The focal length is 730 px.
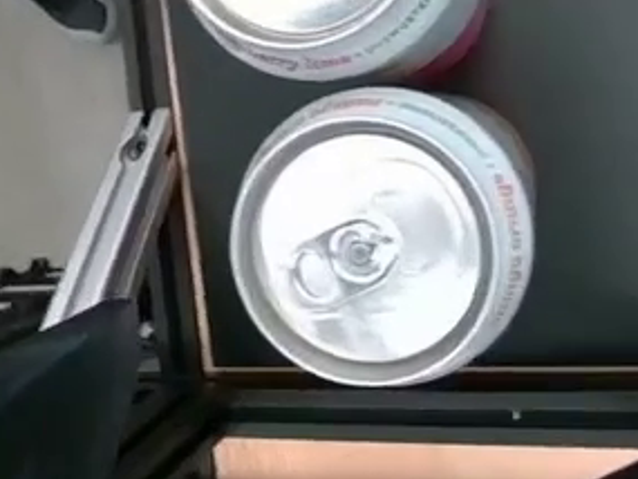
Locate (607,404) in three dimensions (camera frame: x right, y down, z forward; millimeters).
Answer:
(97, 55, 243)

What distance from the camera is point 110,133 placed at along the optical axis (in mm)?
1197

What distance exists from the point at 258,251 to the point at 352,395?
0.455 feet

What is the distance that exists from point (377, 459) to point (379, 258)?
154 mm

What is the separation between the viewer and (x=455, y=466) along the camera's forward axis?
26.9 cm

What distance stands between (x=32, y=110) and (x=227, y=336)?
1.085 m

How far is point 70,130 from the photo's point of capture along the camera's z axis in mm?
1224

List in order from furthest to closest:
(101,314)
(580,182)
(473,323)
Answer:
(580,182) > (473,323) > (101,314)

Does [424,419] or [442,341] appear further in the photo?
[424,419]

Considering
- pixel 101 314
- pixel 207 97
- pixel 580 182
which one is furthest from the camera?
pixel 207 97

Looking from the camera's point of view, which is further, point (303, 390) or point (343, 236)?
point (303, 390)

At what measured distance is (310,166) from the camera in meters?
0.147

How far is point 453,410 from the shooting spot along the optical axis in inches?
10.41

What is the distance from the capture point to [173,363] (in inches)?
11.77

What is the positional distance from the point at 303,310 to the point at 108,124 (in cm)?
111.4

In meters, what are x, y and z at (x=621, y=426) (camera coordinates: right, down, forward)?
(0.101, 0.062, 0.243)

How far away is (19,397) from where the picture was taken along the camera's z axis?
77mm

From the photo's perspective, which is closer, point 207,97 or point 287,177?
point 287,177

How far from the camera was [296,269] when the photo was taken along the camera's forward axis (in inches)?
5.93

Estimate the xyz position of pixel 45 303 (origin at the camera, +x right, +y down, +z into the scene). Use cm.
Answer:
(-14.3, 3.3, 38.7)

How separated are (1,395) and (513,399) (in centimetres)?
21.0

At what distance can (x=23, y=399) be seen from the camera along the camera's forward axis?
0.077 metres

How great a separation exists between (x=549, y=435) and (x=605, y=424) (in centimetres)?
1.9
